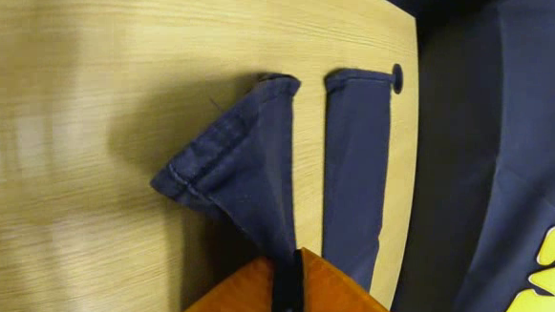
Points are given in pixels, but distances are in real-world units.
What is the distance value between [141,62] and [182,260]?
160 millimetres

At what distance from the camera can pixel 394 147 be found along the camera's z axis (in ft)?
1.67

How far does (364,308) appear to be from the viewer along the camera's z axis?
3.55 inches

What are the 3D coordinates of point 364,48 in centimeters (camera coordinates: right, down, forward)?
(11.8, -16.6, 38.0)

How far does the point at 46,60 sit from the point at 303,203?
0.890 ft

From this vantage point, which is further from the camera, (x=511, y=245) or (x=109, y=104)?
(x=511, y=245)

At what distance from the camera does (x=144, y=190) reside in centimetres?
18.1

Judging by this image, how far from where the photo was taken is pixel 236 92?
8.96 inches

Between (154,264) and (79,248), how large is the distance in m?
0.06

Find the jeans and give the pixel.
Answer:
(277,163)

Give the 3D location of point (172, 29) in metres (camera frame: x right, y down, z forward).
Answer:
(-0.070, -0.093, 0.176)

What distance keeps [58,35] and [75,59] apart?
0.02 meters

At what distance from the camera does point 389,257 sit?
605mm

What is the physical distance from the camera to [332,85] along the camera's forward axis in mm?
316

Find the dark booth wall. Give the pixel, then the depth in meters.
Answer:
(545, 212), 0.434 meters

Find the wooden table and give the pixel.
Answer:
[68,68]

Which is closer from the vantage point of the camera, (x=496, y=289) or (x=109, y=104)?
(x=109, y=104)

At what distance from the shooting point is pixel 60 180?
13.9 cm

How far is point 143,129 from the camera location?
17.5 cm

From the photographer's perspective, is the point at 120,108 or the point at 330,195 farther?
the point at 330,195
